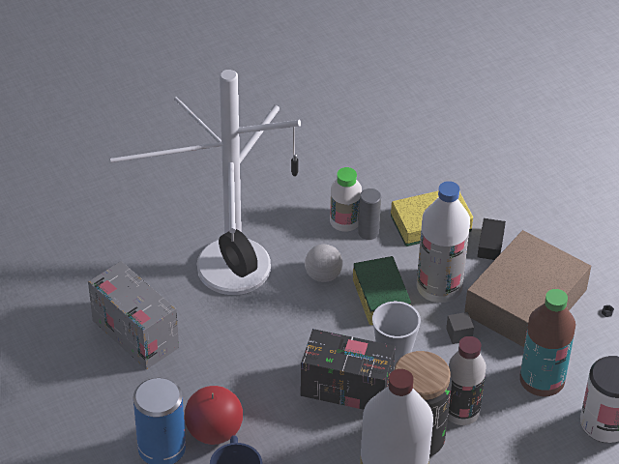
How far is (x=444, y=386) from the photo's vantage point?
7.625ft

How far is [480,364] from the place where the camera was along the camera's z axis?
238.7 centimetres

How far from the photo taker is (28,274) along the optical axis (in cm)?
264.8

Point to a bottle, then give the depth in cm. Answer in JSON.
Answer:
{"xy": [466, 382], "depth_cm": 239.2}

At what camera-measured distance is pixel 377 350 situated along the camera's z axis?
2455mm

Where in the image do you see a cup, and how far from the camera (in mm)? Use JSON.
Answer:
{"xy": [397, 326], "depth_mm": 2546}

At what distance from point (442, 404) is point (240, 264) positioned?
1.090ft

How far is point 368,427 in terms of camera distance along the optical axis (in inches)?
85.17

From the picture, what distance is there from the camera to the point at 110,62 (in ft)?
9.781

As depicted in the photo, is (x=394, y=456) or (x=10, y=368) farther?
(x=10, y=368)

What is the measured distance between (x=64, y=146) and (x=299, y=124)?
582 millimetres

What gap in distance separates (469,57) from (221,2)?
1.486 feet

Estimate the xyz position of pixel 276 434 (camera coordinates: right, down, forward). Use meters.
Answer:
(-0.047, 0.284, 2.447)

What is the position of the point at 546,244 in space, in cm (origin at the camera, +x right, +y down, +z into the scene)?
(35.7, 1.8, 262.6)

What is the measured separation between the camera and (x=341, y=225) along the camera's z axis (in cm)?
270.8

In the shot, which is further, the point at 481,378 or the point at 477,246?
the point at 477,246

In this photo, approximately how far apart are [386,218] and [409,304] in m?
0.255

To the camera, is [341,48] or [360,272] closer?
[360,272]

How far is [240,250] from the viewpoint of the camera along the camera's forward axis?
92.69 inches
